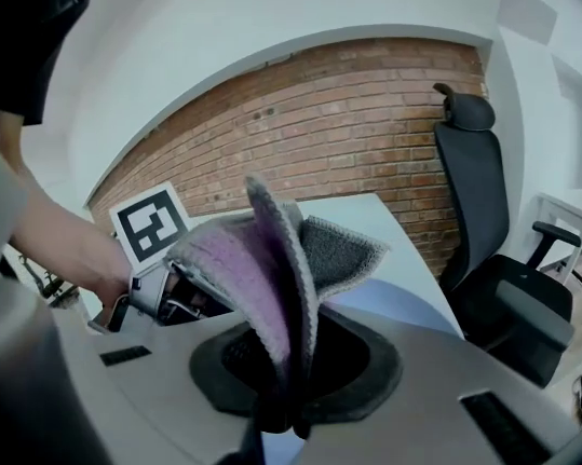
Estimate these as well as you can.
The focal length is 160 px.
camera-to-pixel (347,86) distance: 50.8 centimeters
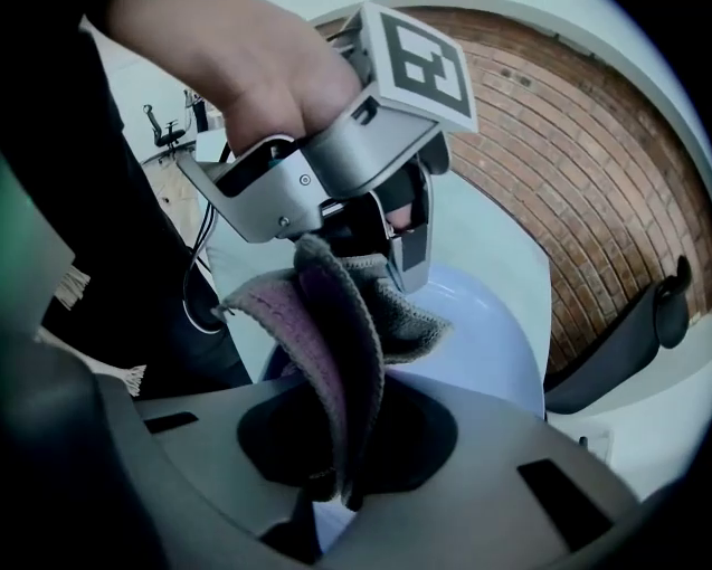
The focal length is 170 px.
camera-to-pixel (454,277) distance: 15.9 centimeters
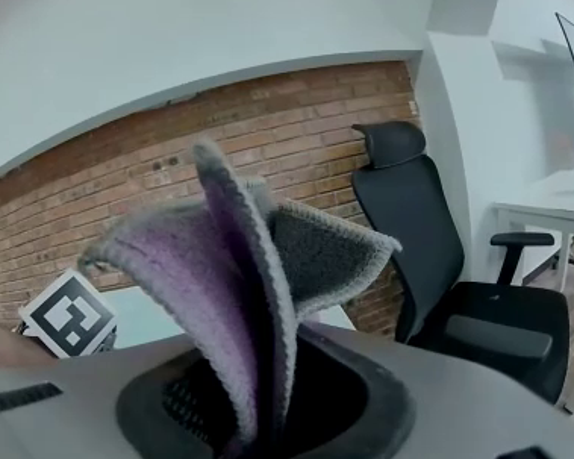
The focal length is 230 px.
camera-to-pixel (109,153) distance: 74.6 centimeters
